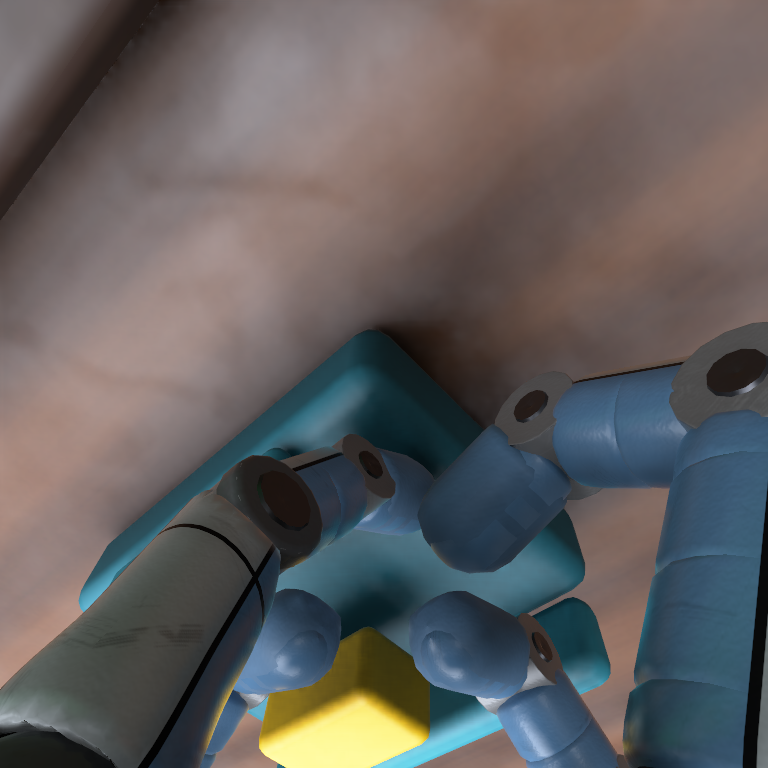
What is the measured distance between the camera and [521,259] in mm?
128

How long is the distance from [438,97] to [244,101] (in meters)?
0.037

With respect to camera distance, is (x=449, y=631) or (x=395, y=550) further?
(x=395, y=550)

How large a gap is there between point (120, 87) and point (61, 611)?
16.3 cm

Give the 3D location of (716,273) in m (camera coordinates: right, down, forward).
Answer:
(0.071, -0.023, 0.128)

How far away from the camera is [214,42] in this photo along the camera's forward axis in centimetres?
11.0

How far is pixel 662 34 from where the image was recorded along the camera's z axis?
10.6 cm

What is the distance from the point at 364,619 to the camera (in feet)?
0.495

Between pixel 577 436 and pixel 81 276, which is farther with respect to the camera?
pixel 81 276

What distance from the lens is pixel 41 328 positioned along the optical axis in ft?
0.468

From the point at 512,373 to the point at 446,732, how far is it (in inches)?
3.38

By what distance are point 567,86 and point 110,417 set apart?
130 mm

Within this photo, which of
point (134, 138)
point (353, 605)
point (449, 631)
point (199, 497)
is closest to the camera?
point (199, 497)

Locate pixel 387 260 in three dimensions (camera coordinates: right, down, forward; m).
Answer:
(0.001, -0.027, 0.130)

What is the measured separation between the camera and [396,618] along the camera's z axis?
0.150 m

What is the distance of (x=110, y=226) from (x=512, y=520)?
0.104 m

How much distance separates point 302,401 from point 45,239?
0.067 m

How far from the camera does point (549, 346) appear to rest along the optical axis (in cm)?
13.8

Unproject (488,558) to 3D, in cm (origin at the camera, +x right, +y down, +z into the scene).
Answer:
(1.4, 2.4, 8.3)

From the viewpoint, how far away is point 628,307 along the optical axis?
0.133m

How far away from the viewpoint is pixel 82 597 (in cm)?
15.6

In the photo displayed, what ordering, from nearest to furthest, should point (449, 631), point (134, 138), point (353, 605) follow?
point (449, 631) < point (134, 138) < point (353, 605)

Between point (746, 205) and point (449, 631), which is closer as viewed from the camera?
point (449, 631)
